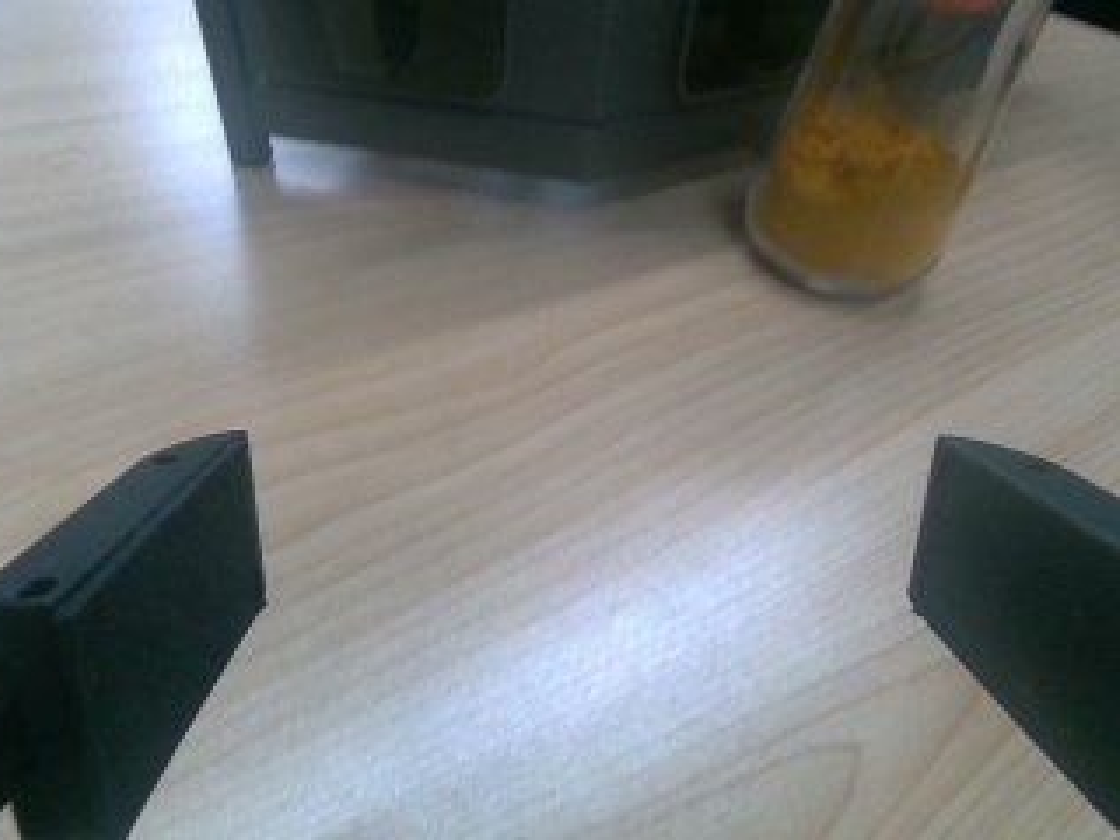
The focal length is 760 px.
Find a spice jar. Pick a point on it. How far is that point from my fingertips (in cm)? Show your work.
Where the fingertips would meet: at (585, 470), depth ≈ 11.4 cm
Spice jar: at (915, 61), depth ≈ 20.6 cm
Ahead = object depth - fingertip depth = 20.6 - 11.4 = 9.2 cm
Right of the fingertips ≈ 9.8 cm
Down from the fingertips ≈ -10.6 cm
Total distance = √(ahead² + right² + down²) = √(9.2² + 9.8² + (-10.6)²) = 17.1 cm
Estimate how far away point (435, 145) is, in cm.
26.5
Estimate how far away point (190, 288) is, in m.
0.235
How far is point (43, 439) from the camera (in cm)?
18.9
